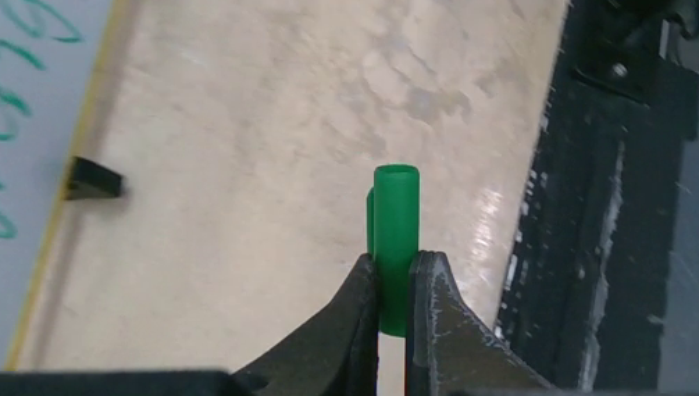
measured depth of the green cap near (396, 223)	0.142 m
the point at (191, 271) distance from lens	0.344 m
far object the point at (363, 288) vs the point at (603, 331)	The point at (603, 331)
the point at (573, 6)-the point at (688, 370) closer to camera	The point at (688, 370)
larger camera distance the point at (109, 327) or the point at (691, 264)	The point at (691, 264)
